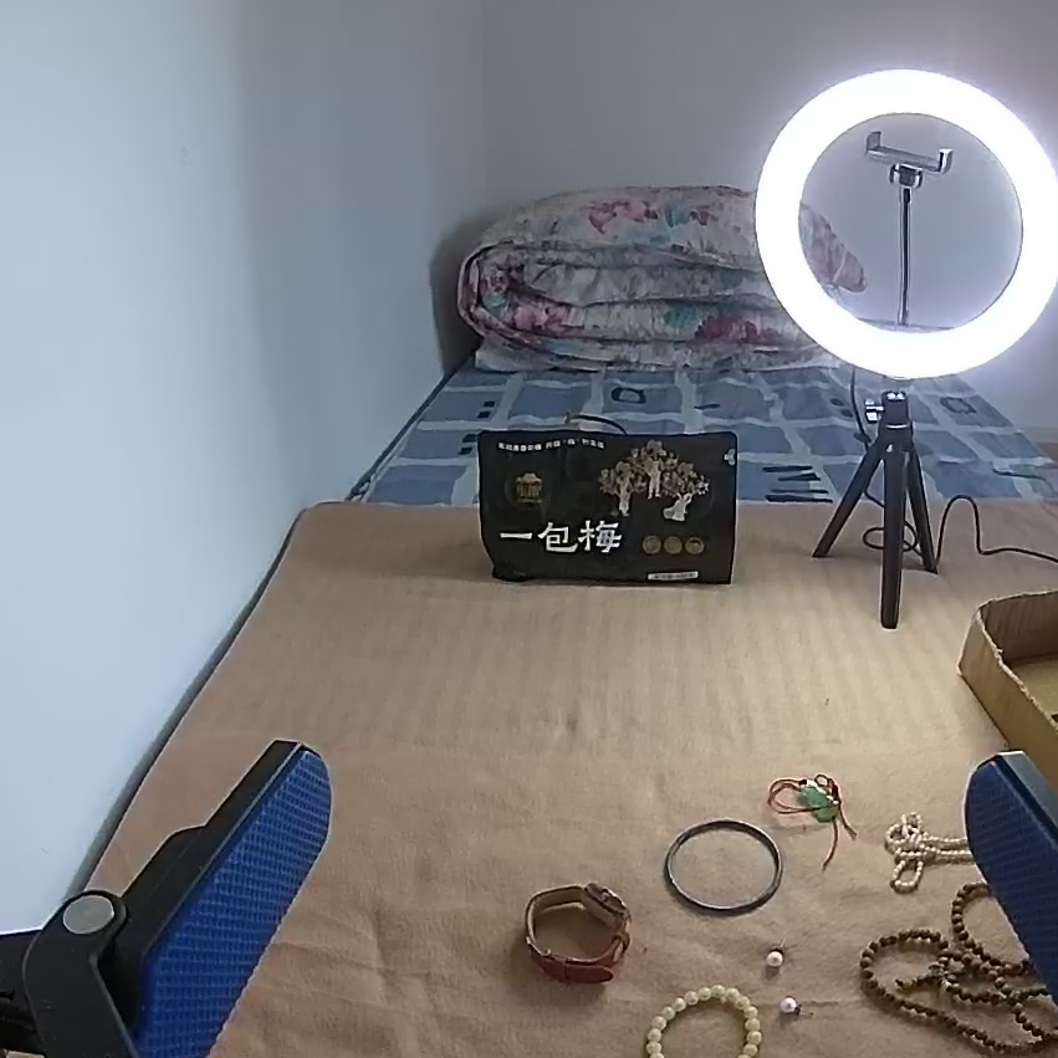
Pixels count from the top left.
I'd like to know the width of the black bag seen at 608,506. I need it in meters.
My estimate is 0.145 meters.

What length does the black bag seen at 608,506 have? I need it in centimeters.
Maybe 23.8 centimeters.

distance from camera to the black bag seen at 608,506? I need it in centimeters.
I'd estimate 69.9 centimeters.

